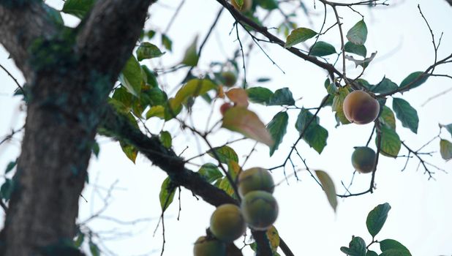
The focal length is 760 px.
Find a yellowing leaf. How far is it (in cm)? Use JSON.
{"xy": [246, 124], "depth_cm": 120.4}
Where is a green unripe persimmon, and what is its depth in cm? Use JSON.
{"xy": [260, 209], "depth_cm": 120.0}
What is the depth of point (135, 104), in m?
1.57
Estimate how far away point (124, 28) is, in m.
1.07
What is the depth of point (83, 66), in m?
1.04
